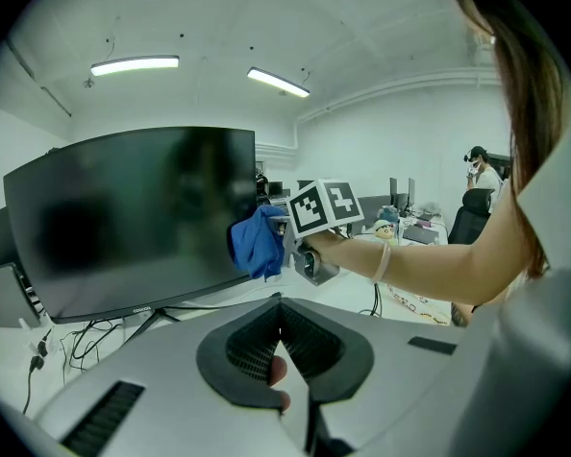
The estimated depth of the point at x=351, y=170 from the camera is 108.0 in.
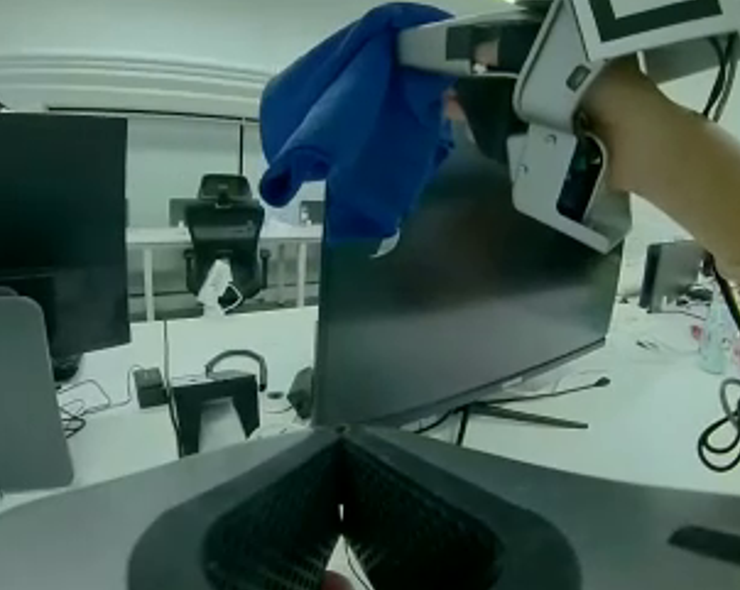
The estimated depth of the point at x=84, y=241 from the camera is 17.5 in.
